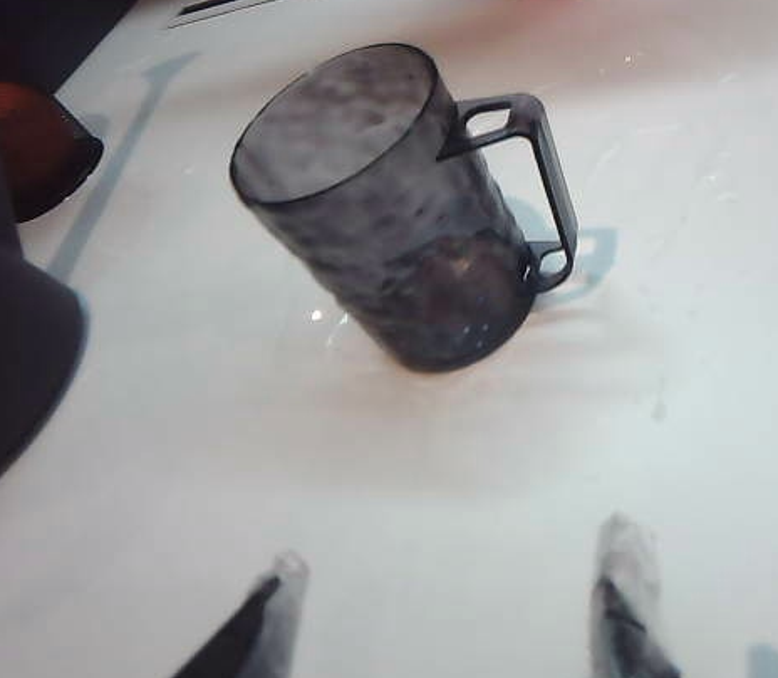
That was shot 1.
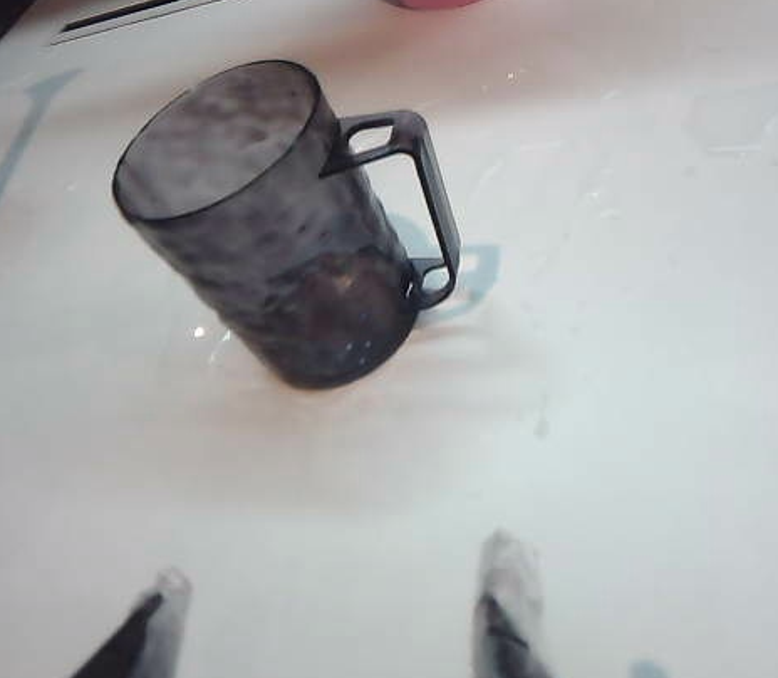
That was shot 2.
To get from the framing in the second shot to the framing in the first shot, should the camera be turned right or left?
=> Left
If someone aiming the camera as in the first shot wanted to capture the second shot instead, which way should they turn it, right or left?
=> Right
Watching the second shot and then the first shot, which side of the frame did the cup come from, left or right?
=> Left
